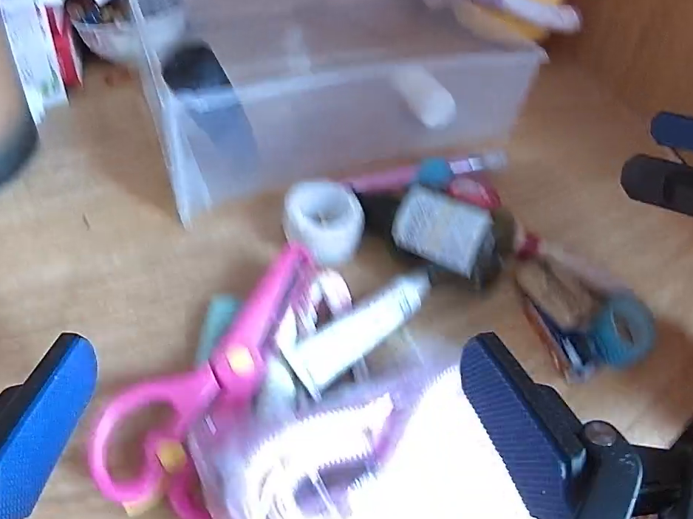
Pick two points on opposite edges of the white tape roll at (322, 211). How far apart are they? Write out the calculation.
Actual size ≈ 3.9 cm
Edges: (284, 223), (363, 223)
Apparent size = 363 − 284 = 79 px
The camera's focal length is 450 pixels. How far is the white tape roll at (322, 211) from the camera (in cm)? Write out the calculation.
Distance = focal length × actual size ÷ apparent size = 450 × 3.9 ÷ 79 = 22.2 cm
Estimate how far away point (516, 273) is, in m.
0.215
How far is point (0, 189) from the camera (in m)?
0.260
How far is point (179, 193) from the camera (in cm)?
23.0
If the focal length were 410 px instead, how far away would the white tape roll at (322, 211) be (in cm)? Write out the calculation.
Distance = focal length × actual size ÷ apparent size = 410 × 3.9 ÷ 79 = 20.2 cm
